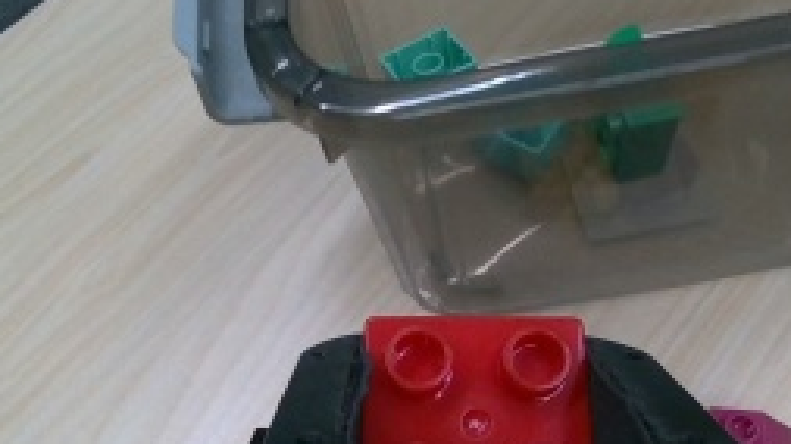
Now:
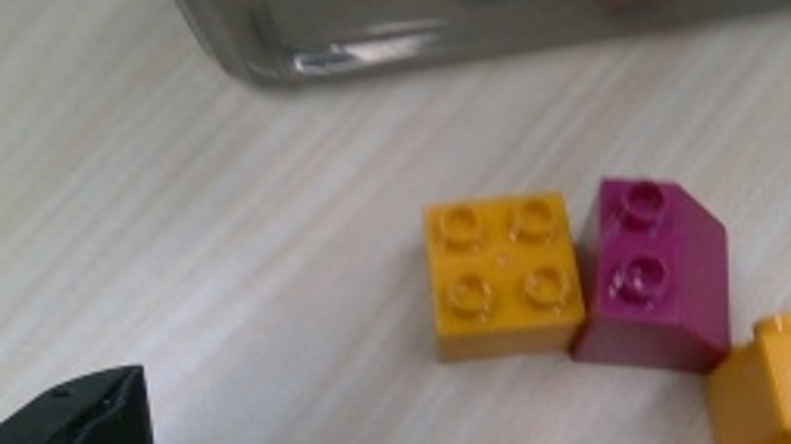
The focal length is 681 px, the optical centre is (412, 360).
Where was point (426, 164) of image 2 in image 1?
hidden
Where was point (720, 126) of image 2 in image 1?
[789, 344]
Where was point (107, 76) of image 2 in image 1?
[327, 302]
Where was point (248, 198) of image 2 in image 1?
hidden
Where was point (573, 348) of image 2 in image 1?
out of view
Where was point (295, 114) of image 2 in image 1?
hidden
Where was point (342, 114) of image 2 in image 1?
hidden
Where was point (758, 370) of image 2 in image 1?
out of view
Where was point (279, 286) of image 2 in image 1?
out of view
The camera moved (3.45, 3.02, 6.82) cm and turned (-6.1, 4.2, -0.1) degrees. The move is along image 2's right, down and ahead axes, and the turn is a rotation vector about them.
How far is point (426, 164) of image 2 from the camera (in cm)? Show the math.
Match in image 1: hidden, so can't triangulate
Estimated depth ~ 17.9 cm
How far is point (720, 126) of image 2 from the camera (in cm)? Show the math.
Match in image 1: (789, 344)
Lens distortion: small
With the camera's turn undone = (789, 344) rotated by (6.1, -4.2, 0.1) degrees = (729, 274)
Disparity in y = 274 - 126 = 148 px
Pixels from centre = 274 - 360 = -86 px
Depth = (focal length * move down - pixels from centre * move ahead) / disparity = (681 * 3.02 - (-86) * 6.82) / 148 = (2056.62 - (-586.52)) / 148 = 2643.14 / 148 = 17.9 cm
